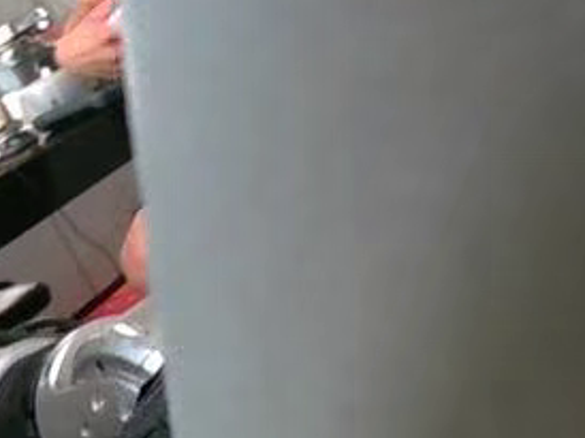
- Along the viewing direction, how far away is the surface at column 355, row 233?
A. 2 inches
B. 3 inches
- A
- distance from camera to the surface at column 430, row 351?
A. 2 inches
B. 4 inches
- A
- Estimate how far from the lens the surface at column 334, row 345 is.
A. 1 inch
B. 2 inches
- B
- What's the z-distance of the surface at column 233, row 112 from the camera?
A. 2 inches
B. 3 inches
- A
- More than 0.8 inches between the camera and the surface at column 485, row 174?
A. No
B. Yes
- B
